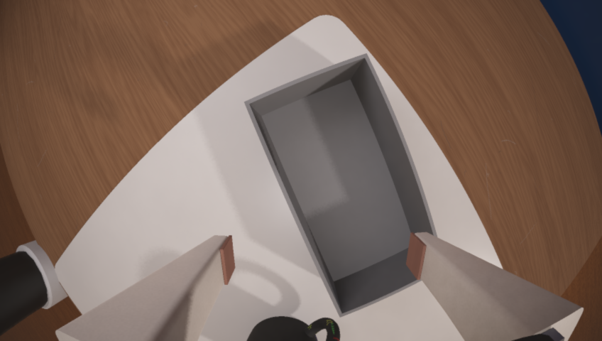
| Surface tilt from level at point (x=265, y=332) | 86 deg |
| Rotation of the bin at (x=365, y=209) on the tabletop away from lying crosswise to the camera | 67 deg |
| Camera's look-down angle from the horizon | 87 deg |
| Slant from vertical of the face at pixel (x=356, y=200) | 90 deg |
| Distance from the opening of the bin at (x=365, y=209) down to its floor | 50 mm |
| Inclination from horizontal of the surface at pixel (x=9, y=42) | 0 deg |
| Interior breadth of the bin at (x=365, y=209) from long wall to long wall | 76 mm |
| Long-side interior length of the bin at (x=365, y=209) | 148 mm |
